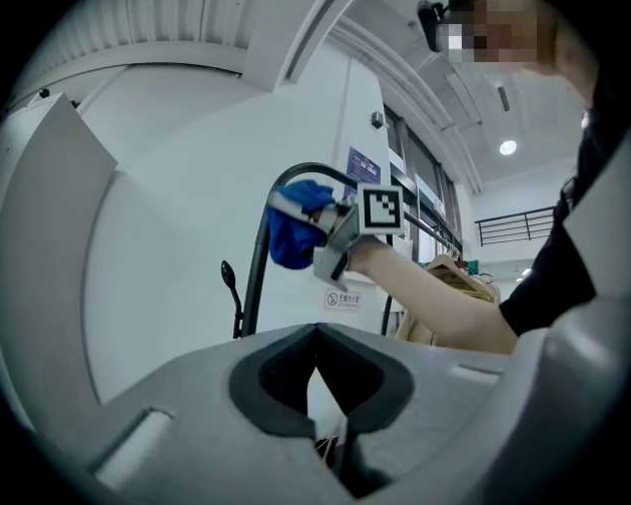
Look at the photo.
Q1. Taking depth into account, what's the distance between point (254, 329) and the pole at (253, 283)? Reply in plain English.
A1. 7.2 cm

Q2. I'd like the distance from the camera to point (358, 218). Reply in plain English.
A2. Point (358, 218) sits about 18.0 cm away.

Q3. Pick the farther one: point (201, 275) or the pole at (253, 283). Reply in plain English.
A3. Point (201, 275), by depth.

Q4. How far away from the viewer does point (432, 319) sit? Reply in plain English.
A4. It's roughly 19.4 cm from the lens.

Q5. Work out how far point (190, 229) is from the camera's viewpoint. Reply in plain English.
A5. Depth: 49.8 cm.

